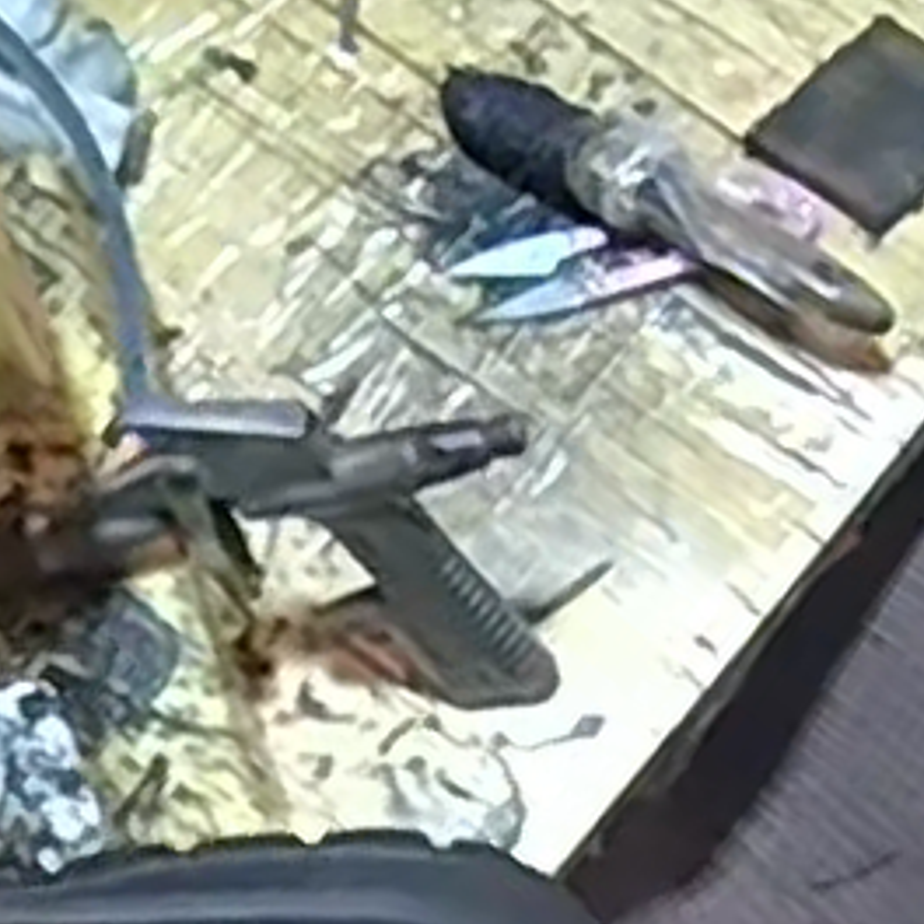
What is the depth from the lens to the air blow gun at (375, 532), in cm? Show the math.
Edge pixels: (126, 425), (528, 428)
Real size across the view ≈ 9.4 cm
Size in the image = √((528 - 126)² + (428 - 425)²) = 402 px
Focal length ≈ 2010 px
Depth = focal length · real size / size in the image = 2010 · 9.4 / 402 = 47.0 cm
